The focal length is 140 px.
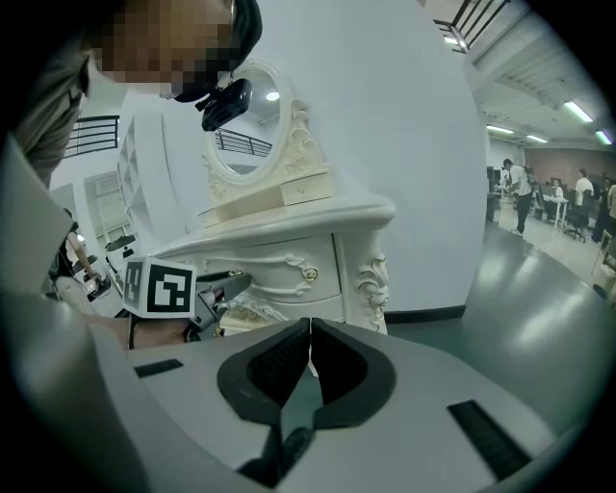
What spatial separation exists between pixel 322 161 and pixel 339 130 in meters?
0.142

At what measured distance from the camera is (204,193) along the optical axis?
76.9cm

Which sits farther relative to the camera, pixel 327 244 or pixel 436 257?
pixel 436 257

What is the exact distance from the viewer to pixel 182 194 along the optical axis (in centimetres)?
83.8

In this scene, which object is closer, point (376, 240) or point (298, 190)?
point (376, 240)

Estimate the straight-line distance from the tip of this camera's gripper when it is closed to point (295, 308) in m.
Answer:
0.171

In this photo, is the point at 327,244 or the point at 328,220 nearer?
the point at 328,220

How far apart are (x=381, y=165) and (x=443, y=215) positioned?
13.11 inches

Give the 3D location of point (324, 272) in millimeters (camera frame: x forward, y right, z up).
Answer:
(235, 24, -45)

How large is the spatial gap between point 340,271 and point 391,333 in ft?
2.579

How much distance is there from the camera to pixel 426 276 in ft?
1.907

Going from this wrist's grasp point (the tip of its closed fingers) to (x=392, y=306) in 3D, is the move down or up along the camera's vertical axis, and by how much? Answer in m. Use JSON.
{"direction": "down", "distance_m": 0.282}

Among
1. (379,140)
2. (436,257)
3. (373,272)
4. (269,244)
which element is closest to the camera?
(373,272)

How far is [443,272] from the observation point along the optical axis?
0.546 metres

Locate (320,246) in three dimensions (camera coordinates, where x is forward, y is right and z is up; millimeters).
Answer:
(221, 15, -1)

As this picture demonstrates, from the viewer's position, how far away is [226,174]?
0.657 meters

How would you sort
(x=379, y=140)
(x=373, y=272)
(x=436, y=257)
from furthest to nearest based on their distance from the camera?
(x=436, y=257), (x=379, y=140), (x=373, y=272)

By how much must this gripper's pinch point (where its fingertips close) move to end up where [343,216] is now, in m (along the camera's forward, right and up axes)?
(0.069, 0.047, 0.090)

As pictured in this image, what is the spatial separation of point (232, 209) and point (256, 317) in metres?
0.517

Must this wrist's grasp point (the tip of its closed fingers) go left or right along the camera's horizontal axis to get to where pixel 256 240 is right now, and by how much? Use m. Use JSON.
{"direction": "left", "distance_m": 0.079}

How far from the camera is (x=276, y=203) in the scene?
576mm

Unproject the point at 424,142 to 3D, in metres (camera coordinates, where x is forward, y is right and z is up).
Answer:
(0.397, 0.438, 0.394)

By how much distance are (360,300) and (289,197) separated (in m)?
0.413

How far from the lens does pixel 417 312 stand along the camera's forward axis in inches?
25.93

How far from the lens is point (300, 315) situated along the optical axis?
10.47 inches

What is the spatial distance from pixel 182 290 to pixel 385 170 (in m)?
0.665

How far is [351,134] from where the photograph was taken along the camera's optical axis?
471 mm
